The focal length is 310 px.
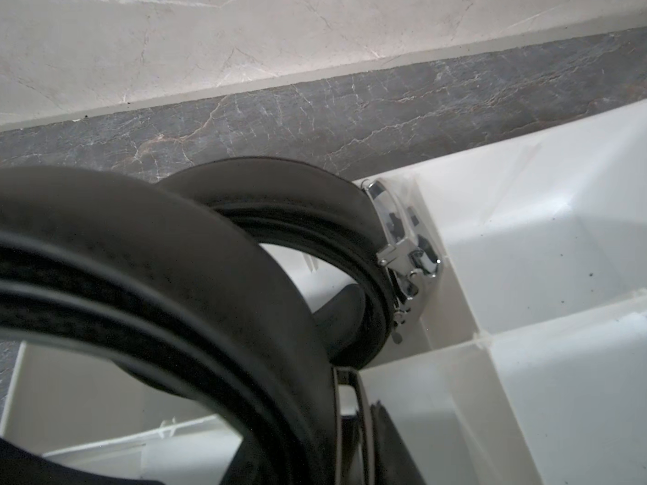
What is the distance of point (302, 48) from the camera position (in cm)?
31.8

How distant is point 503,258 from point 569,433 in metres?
0.10

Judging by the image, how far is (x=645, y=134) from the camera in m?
0.16

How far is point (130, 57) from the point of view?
315 millimetres

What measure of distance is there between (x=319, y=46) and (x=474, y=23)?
15.8 cm

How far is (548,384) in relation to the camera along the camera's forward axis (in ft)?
0.56

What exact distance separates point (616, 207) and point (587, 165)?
29 mm

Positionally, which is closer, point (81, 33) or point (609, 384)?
point (609, 384)

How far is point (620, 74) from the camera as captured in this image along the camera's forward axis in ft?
0.87

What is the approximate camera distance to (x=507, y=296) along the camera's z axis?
19.4cm

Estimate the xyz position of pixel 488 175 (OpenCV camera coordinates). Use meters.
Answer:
(0.095, -0.036, 0.177)

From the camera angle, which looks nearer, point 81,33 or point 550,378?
point 550,378

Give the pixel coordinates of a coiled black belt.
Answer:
[140,263]

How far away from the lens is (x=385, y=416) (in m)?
0.08

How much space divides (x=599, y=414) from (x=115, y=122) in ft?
1.47

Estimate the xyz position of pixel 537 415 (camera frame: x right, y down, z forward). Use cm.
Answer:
(11.6, 8.7, 16.5)

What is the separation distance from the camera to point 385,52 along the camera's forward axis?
325 millimetres

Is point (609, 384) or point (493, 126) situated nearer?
point (609, 384)
